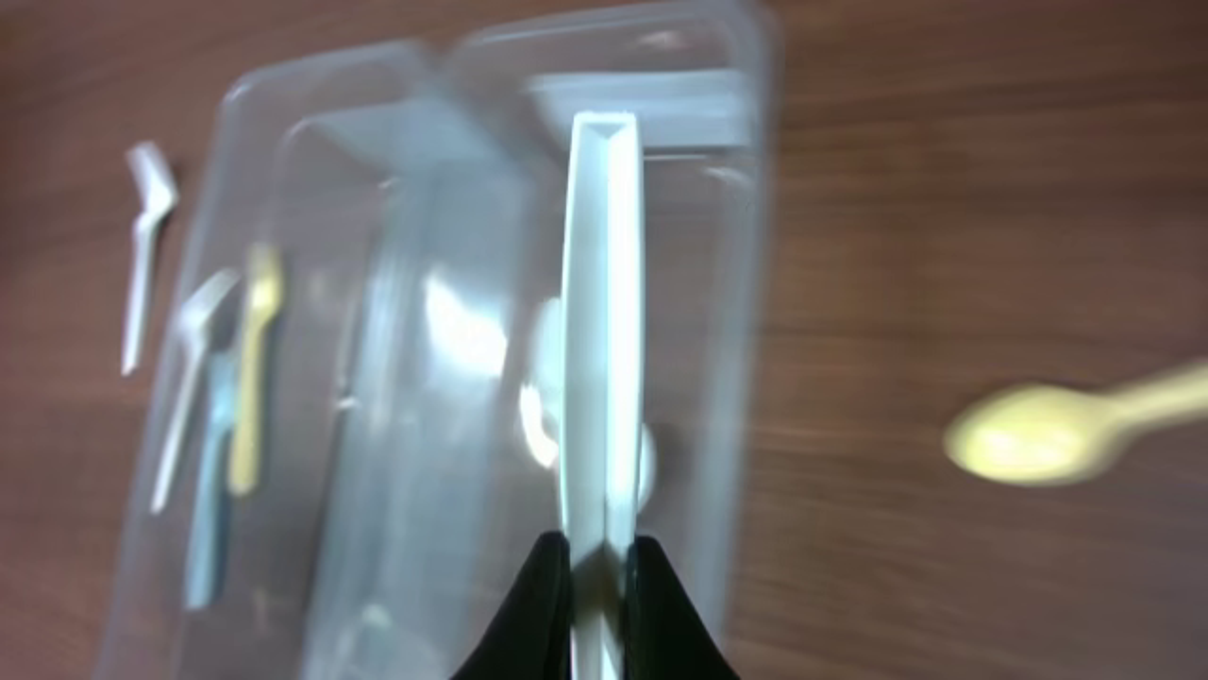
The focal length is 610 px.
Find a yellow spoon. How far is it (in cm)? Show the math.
Position in the image: (1042, 435)
Edge pixels: (1075, 392), (1086, 478)
Span in pixels = √((1086 − 1075)² + (478 − 392)²) = 87 px
True span ≈ 3.3 cm
Distance from the camera = focal length × true span ÷ span in pixels = 610 × 3.3 ÷ 87 = 23.1 cm
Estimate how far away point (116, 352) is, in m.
0.445
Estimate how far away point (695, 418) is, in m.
0.285
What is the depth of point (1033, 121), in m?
0.257
